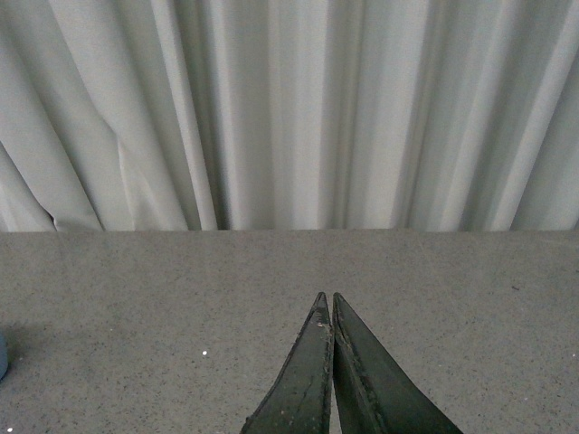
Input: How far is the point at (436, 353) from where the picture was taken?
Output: 42.2 cm
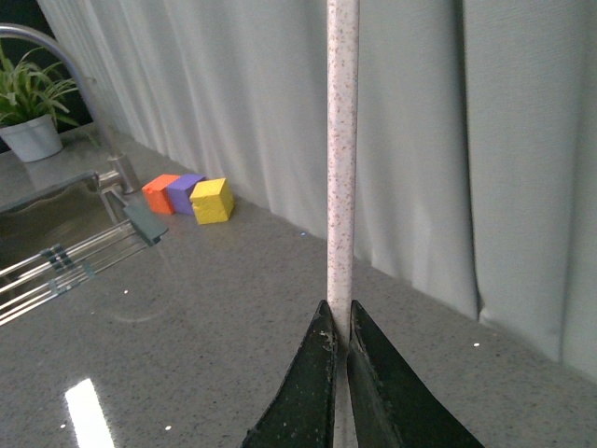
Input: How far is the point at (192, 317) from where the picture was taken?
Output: 50.5 cm
